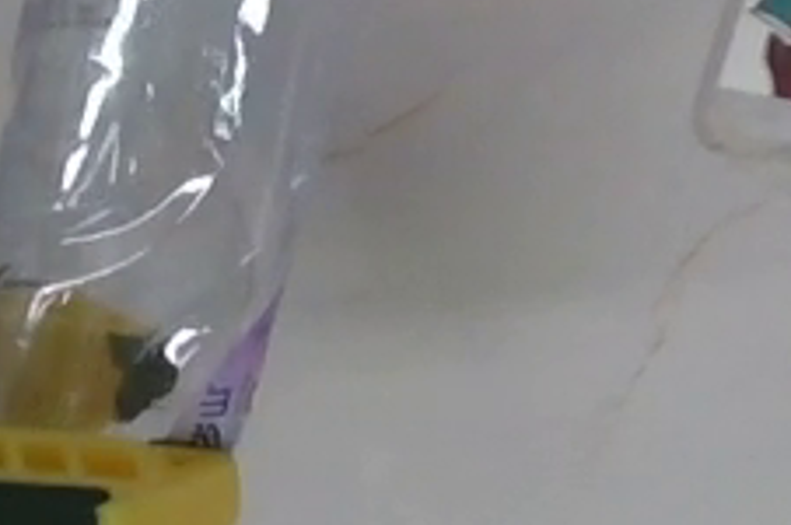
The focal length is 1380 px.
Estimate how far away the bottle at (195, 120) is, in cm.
25.3
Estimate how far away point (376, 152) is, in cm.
41.2
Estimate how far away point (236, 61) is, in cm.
24.3
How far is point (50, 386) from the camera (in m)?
0.263
